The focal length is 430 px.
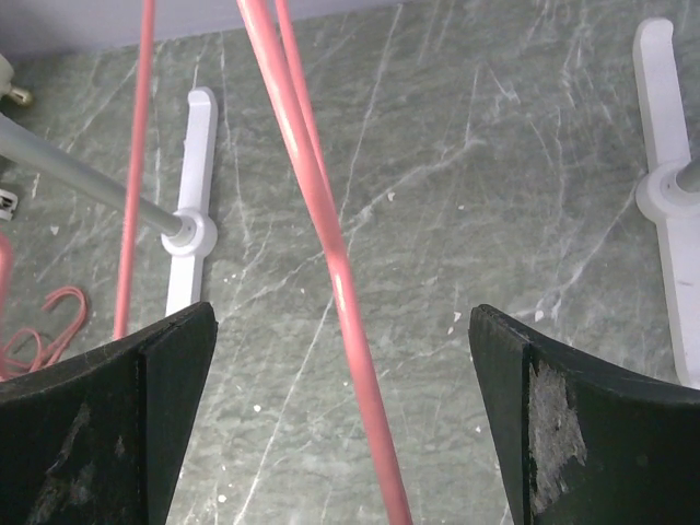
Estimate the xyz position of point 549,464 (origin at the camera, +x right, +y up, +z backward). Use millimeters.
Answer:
(39, -42, -88)

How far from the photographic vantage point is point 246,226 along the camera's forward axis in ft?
1.640

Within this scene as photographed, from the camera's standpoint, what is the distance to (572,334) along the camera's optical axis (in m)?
0.406

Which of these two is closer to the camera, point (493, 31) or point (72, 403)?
point (72, 403)

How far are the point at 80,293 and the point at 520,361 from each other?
1.841 feet

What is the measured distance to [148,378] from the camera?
0.101m

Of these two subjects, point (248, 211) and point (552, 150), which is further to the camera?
point (248, 211)

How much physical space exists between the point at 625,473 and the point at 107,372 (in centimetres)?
9.4

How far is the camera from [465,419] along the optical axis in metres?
0.407

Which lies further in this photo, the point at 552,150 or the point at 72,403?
the point at 552,150

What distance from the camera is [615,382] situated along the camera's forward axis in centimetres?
7.9

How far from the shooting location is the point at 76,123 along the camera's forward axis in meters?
0.588

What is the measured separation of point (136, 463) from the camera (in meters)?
0.096

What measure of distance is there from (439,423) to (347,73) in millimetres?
409

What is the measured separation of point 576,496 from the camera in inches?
3.06

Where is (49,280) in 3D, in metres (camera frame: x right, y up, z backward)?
(-0.389, -0.027, -0.537)

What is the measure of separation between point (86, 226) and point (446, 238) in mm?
450
